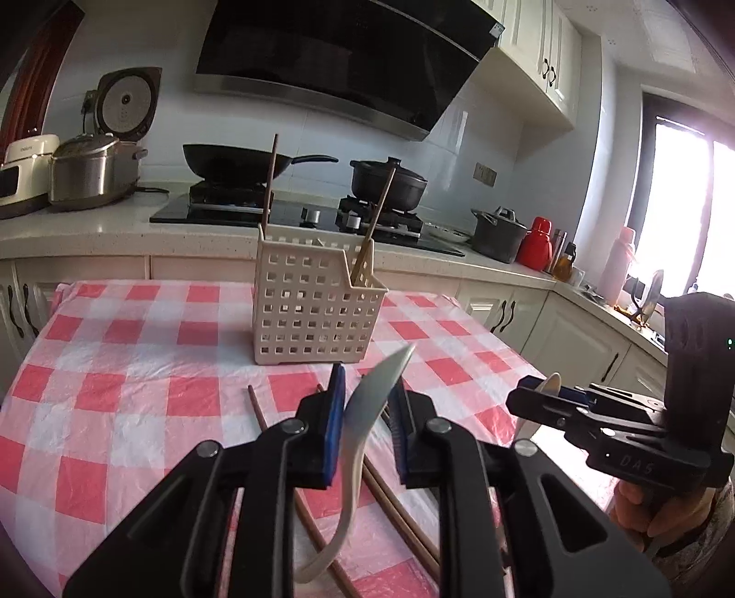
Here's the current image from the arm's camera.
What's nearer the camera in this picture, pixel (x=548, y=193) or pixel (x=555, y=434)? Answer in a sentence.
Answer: Between pixel (x=548, y=193) and pixel (x=555, y=434), the one that comes first in depth is pixel (x=555, y=434).
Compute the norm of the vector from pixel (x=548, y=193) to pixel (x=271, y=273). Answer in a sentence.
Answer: The straight-line distance between pixel (x=548, y=193) and pixel (x=271, y=273) is 152.8 cm.
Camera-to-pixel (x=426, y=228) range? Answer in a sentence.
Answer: From the viewpoint of this photo, pixel (x=426, y=228) is 105.3 cm away.
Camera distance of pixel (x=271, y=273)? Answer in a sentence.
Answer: Pixel (x=271, y=273) lies at roughly 26.7 cm from the camera.
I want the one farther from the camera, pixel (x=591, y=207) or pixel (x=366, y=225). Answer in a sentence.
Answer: Looking at pixel (x=591, y=207) and pixel (x=366, y=225), the one further back is pixel (x=591, y=207).
